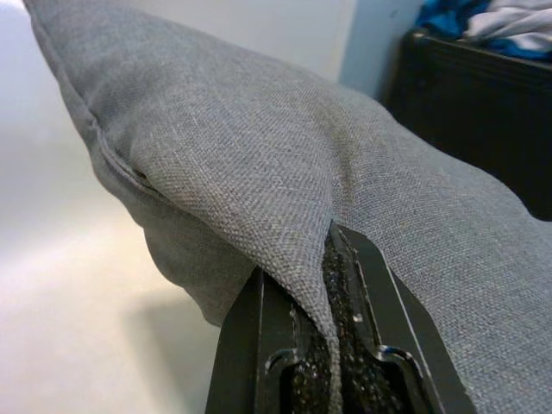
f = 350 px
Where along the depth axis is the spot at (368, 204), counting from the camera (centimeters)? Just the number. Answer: 11.8
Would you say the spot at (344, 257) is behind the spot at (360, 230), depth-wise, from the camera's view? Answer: no
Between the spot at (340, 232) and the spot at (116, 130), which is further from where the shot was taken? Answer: spot at (116, 130)
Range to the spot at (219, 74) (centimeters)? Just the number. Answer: 14.3
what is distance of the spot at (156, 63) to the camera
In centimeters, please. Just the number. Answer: 14.8
